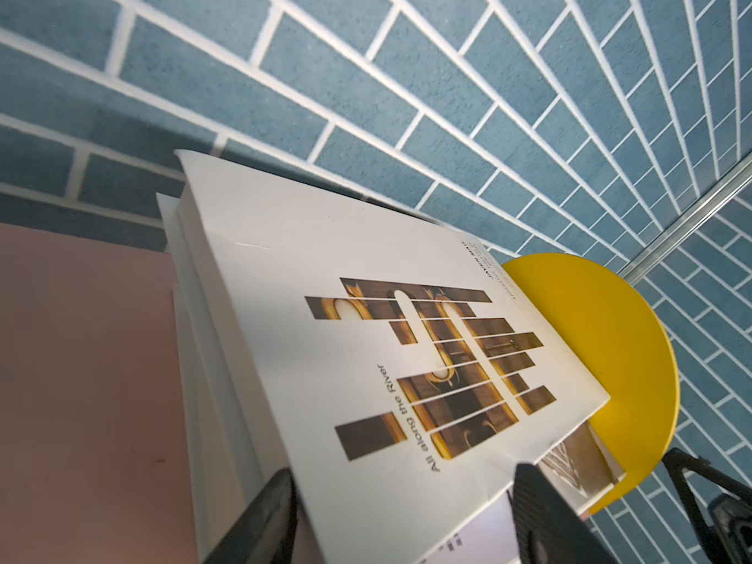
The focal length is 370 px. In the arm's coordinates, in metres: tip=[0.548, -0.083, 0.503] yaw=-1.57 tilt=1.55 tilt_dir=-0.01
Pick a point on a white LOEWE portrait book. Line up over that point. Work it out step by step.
White LOEWE portrait book: pixel (405, 376)
Going straight down, the gripper lands at: (374, 508)
Error right in the picture ~ 0.011 m
Error up in the picture ~ 0.054 m
Picture right, in the arm's axes = (cos(yaw), sin(yaw)) = (cos(-1.57), sin(-1.57)) = (0.001, -1.000)
Picture up, in the arm's axes = (-sin(yaw), cos(yaw)) = (1.000, 0.001)
Move = error right * picture right + error up * picture up = 0.011 * (0.001, -1.000) + 0.054 * (1.000, 0.001) = (0.054, -0.011) m
Target = tip + move = (0.548, -0.083) + (0.054, -0.011) = (0.602, -0.094) m
Length of the move = sqrt(0.054**2 + (-0.011)**2) = 0.055 m
Already lined up (within 0.02 m)? 0.055 >= 0.02, so no
